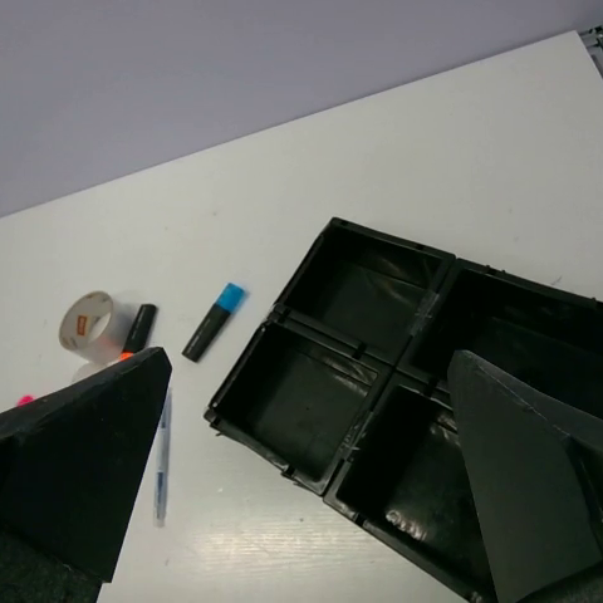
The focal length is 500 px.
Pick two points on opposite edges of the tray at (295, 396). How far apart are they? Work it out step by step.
True span ≈ 11.9 cm
Edge pixels: (262, 455), (330, 337)
Apparent span = √((330 - 262)² + (455 - 337)²) = 136 px
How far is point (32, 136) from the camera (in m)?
0.761
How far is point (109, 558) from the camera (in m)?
0.112
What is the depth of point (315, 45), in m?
0.658
